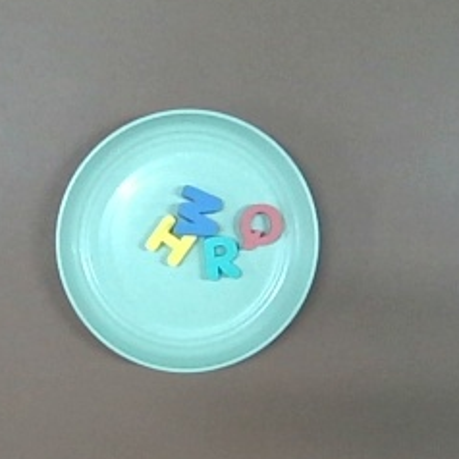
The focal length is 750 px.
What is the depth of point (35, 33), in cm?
57.0
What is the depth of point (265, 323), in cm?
58.6
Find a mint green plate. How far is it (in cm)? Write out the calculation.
Pixel: (168, 319)
Edges: (56, 241), (317, 241)
Span in pixels = 317 - 56 = 261 px
Physical span ≈ 19.9 cm
Distance = focal length × physical span / span in pixels = 750 × 19.9 / 261 = 57.2 cm
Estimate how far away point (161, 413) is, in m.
0.618
